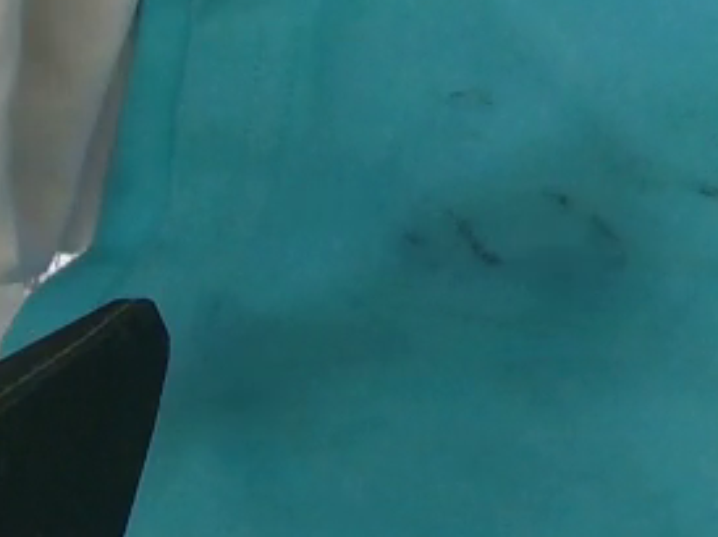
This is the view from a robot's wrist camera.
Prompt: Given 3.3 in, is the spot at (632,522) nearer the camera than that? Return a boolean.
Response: False

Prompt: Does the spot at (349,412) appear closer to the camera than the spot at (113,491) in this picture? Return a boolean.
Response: False

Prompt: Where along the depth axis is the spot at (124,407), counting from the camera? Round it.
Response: 6 in

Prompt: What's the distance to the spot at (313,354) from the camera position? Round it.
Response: 8 in

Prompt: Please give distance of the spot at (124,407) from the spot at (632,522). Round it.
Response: 4 in

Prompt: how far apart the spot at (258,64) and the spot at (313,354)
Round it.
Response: 2 in

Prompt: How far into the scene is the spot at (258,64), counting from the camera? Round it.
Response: 7 in

